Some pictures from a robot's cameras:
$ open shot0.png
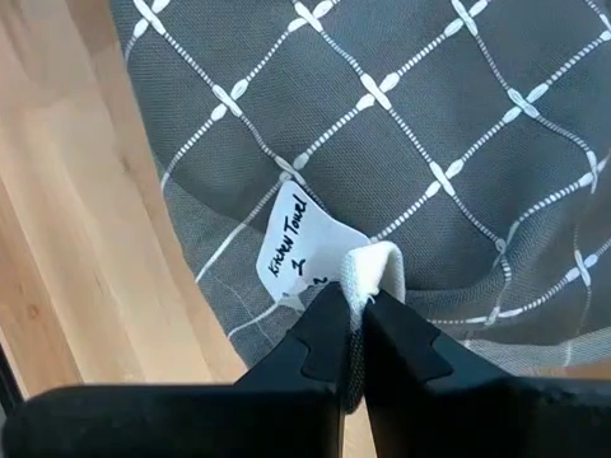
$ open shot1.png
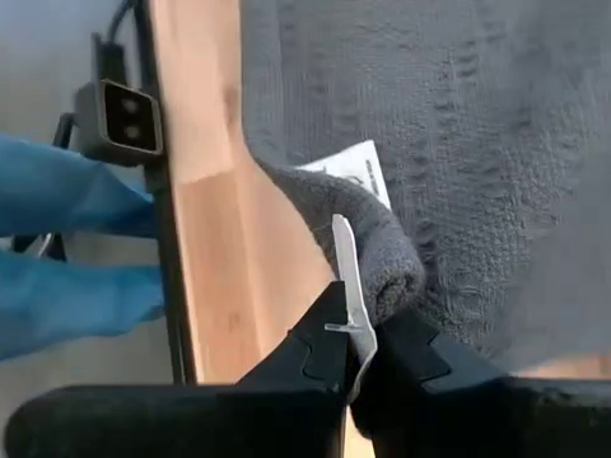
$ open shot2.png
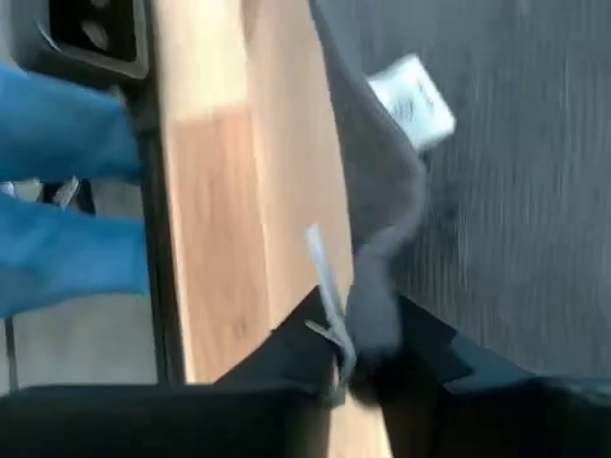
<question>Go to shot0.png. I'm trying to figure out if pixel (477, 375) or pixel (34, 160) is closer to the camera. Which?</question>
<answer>Pixel (477, 375).</answer>
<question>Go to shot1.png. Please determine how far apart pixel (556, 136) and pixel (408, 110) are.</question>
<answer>About 7.3 centimetres apart.</answer>
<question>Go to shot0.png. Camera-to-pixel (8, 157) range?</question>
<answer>Its depth is about 25.0 centimetres.</answer>
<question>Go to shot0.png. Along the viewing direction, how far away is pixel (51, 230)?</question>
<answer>Estimated at 24.8 centimetres.</answer>
